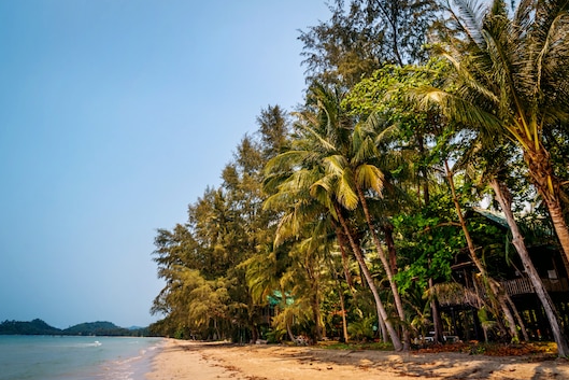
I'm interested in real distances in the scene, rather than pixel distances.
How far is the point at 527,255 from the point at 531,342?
4.06 m

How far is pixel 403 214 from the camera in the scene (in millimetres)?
11508

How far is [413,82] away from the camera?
10.6m

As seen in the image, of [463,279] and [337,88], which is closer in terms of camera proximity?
[337,88]

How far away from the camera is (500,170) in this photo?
1085cm

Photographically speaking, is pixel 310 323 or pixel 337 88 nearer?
pixel 337 88

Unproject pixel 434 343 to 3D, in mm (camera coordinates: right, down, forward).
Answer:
(6620, 6814, 13661)

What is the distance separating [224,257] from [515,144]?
75.2ft

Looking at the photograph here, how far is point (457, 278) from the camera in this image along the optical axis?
1815 cm

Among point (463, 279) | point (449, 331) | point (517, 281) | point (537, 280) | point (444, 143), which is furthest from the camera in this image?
point (449, 331)

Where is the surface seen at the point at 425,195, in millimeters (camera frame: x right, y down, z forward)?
(5792, 228, 12907)

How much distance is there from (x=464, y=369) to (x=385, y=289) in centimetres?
957

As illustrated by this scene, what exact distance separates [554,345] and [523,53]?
29.9ft

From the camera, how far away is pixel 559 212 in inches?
300

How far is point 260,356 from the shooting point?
15.6 metres

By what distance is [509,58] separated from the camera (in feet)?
26.5

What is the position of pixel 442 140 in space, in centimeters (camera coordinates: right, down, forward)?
(517, -161, 1031)

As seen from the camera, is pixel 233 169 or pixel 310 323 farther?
pixel 233 169

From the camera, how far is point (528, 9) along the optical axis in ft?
28.3

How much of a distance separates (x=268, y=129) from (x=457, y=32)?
15726 mm

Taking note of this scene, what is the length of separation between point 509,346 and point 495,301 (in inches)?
61.6

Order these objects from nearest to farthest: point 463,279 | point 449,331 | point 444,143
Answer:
1. point 444,143
2. point 463,279
3. point 449,331

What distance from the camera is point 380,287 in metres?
17.9
